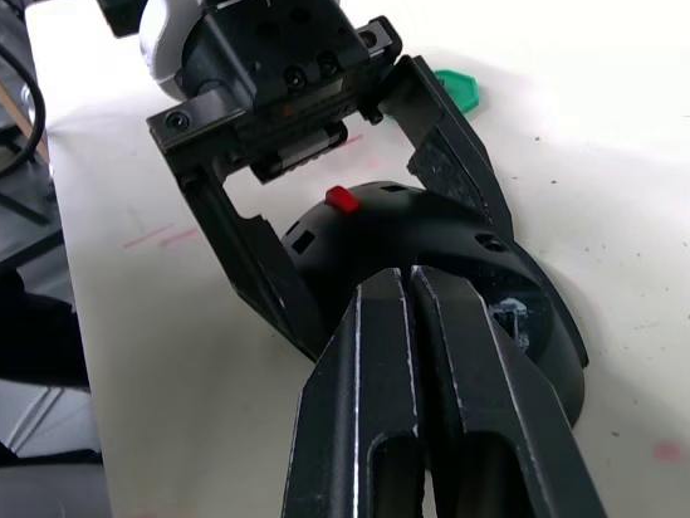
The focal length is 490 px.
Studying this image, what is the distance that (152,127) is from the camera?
12.8cm

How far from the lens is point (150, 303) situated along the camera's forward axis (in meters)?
0.177

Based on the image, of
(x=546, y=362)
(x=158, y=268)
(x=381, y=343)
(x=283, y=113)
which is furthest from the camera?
(x=158, y=268)

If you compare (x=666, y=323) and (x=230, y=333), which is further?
(x=230, y=333)

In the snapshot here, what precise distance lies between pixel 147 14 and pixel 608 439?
166mm

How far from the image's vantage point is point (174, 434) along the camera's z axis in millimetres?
137

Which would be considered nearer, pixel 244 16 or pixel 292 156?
pixel 244 16

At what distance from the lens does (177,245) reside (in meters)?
0.197

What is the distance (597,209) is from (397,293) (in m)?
0.113

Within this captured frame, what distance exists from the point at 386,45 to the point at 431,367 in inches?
4.56

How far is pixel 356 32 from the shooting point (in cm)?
14.4

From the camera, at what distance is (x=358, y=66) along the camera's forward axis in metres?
0.144

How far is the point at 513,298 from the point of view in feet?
0.417

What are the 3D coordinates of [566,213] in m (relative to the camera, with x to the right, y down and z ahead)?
(0.074, -0.016, 0.162)

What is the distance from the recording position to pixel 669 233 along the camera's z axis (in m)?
0.148

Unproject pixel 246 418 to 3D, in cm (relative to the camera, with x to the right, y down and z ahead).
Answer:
(-2.7, 4.4, 13.5)

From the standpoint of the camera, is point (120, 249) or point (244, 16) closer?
point (244, 16)

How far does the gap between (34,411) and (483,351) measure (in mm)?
1209

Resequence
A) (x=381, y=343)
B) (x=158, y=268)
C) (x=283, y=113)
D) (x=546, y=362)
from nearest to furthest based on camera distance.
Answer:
(x=381, y=343), (x=546, y=362), (x=283, y=113), (x=158, y=268)

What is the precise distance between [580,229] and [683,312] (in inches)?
1.55

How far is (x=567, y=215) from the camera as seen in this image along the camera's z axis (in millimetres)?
161

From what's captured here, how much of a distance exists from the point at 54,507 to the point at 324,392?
0.286m

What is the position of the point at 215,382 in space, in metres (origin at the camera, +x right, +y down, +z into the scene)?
(-0.039, 0.037, 0.146)
